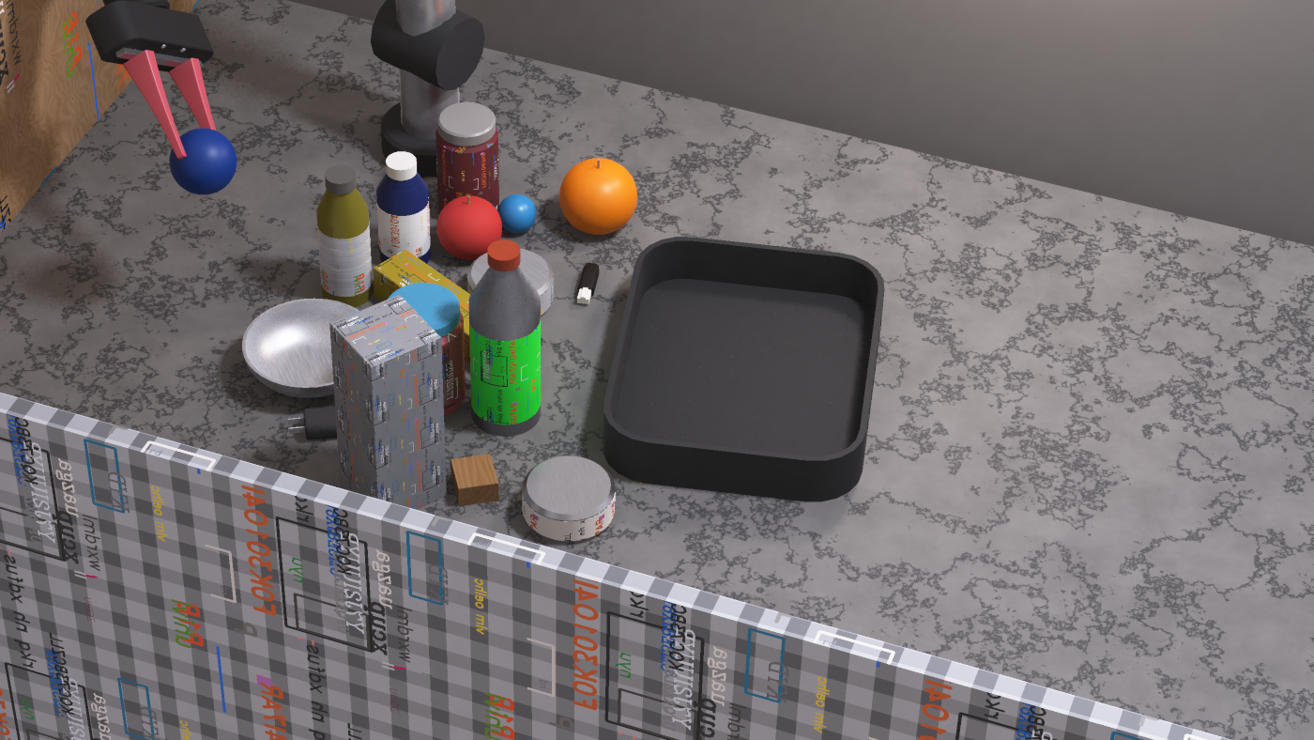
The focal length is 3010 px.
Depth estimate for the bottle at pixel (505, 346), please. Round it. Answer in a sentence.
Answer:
The depth of the bottle at pixel (505, 346) is 2.8m.
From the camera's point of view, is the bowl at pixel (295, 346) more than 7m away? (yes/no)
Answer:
No.
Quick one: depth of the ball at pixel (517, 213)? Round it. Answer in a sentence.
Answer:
The distance between the lens and the ball at pixel (517, 213) is 3.0m.
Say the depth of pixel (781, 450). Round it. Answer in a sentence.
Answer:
The distance from the camera to pixel (781, 450) is 2.8m.
